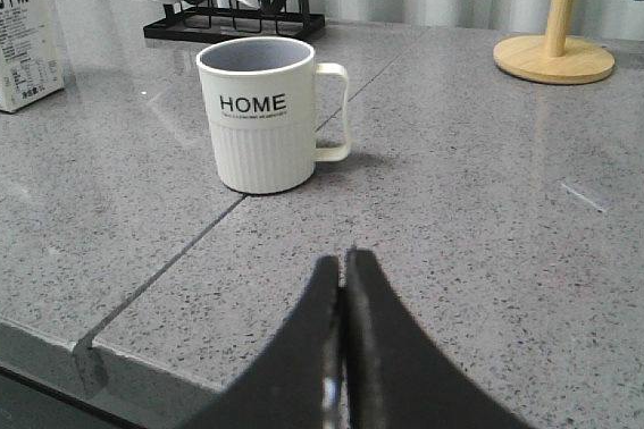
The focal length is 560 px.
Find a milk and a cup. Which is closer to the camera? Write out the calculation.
Milk: at (18, 9), depth ≈ 54.0 cm
Cup: at (261, 116), depth ≈ 37.3 cm
Depths: 37.3 < 54.0
Answer: cup
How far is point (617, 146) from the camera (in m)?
0.457
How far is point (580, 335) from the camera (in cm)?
28.4
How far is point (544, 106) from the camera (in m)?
0.532
